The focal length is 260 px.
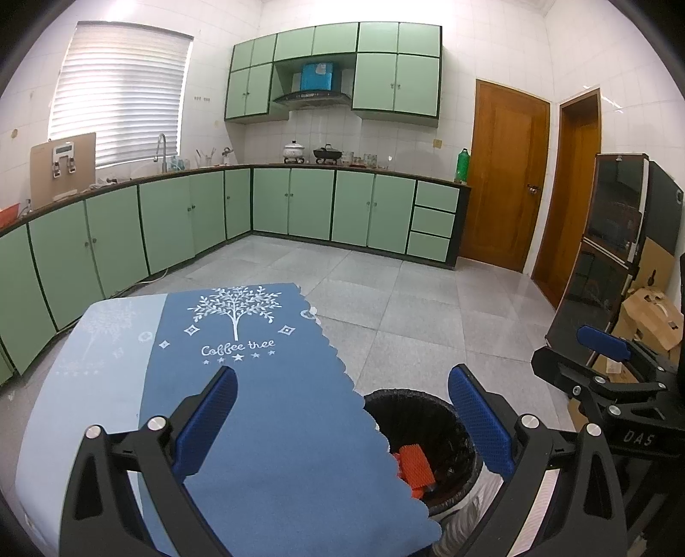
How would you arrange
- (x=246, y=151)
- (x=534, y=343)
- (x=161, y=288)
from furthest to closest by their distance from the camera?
(x=246, y=151), (x=161, y=288), (x=534, y=343)

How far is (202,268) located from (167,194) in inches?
26.29

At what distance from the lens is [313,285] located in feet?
5.770

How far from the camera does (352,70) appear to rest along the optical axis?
2078 mm

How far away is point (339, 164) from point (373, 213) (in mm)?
695

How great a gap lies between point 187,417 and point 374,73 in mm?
2613

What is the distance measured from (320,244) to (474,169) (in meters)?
1.771

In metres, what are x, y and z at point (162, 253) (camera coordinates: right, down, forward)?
(-1.351, -0.287, 1.625)

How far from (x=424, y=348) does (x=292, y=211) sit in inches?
72.89

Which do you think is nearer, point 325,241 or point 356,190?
point 356,190

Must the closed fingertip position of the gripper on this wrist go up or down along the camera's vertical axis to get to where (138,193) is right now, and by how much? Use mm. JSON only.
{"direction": "up", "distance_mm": 694}

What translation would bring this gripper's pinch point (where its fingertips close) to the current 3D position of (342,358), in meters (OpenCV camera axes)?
(0.003, 0.269, 1.026)

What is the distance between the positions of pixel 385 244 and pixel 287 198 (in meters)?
1.059

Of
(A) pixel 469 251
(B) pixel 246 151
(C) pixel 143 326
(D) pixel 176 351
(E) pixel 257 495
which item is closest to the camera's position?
(E) pixel 257 495

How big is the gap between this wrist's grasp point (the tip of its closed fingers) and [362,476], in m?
0.217

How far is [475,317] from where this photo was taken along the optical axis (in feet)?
5.069

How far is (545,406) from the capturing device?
2.792 ft

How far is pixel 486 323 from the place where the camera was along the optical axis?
1483 mm

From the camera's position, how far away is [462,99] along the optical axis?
1920 mm

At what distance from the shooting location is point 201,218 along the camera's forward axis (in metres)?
1.938

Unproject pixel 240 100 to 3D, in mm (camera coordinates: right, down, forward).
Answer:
(-1118, -2102, 2165)

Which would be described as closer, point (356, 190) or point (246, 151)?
point (356, 190)

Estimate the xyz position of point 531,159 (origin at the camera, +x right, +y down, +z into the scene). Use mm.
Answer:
(1979, -1375, 1949)

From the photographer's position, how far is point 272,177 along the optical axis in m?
2.379

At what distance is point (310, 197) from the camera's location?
2354mm

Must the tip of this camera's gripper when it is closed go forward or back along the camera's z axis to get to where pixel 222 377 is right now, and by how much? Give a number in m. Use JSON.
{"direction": "back", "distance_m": 0.035}

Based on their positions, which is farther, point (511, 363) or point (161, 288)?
point (161, 288)
